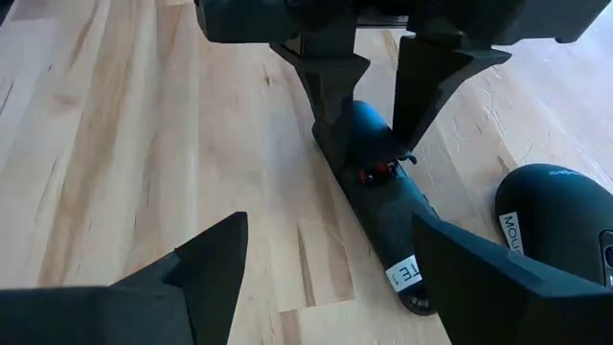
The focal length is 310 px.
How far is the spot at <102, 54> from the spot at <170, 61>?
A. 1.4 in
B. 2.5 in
B.
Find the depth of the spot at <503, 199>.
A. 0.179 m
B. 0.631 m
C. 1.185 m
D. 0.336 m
A.
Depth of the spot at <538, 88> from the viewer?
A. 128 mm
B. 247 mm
B.
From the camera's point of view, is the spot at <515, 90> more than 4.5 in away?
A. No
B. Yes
B.
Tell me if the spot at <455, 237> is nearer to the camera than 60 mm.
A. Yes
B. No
B.
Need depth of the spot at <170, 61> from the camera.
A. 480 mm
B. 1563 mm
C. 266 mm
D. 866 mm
C.
